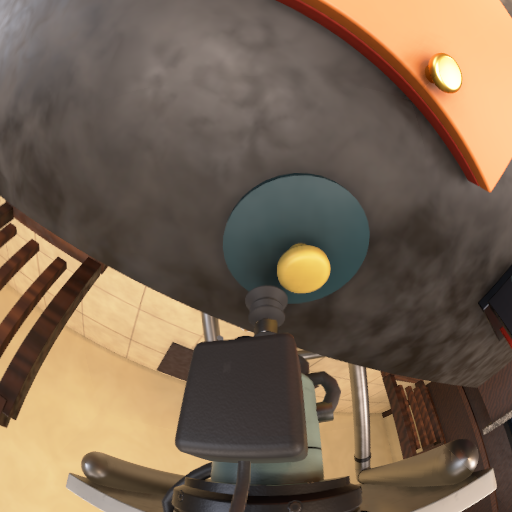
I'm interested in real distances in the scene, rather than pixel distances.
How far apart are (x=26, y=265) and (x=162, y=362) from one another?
1.411m

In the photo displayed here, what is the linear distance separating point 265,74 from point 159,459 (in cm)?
217.9

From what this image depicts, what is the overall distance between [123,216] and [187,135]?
71 millimetres

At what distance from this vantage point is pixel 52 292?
1306 millimetres

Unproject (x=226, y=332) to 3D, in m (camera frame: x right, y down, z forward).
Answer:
(-0.189, 0.490, 1.408)

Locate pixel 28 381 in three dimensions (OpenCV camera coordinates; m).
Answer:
(-0.459, 0.253, 0.246)

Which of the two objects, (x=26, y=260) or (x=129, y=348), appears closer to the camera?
(x=26, y=260)

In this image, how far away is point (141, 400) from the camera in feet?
4.999

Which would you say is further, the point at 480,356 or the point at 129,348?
the point at 129,348

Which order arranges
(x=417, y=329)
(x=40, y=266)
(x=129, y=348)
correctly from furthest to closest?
(x=129, y=348) > (x=40, y=266) > (x=417, y=329)

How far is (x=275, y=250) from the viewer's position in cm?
13.9

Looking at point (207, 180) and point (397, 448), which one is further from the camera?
point (397, 448)

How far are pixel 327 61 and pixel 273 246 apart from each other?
0.112m

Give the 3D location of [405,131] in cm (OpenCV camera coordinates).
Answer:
(8.9, -7.4, 10.2)

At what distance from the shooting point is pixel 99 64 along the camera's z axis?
3.11 inches

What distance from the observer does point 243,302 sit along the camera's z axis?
0.179 meters

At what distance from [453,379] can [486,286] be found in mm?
355

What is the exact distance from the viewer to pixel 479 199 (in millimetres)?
119

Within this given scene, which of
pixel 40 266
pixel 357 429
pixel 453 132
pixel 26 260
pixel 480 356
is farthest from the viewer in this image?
pixel 40 266

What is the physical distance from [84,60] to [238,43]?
0.097 meters

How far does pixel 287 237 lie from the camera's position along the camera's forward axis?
13.4 centimetres

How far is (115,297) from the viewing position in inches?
50.15

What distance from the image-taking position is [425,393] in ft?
3.104
